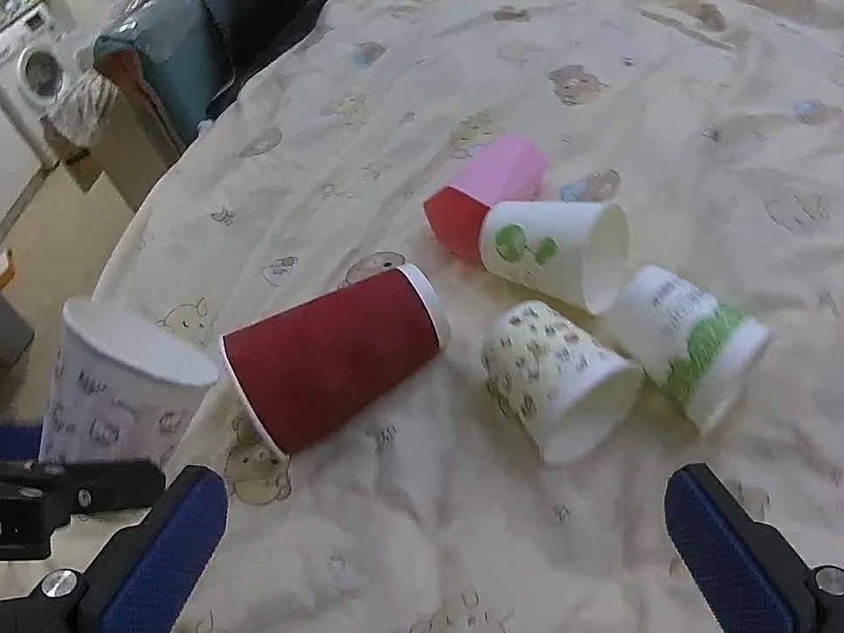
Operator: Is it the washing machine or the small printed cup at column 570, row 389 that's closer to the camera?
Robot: The small printed cup.
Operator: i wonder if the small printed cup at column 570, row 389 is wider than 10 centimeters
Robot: No.
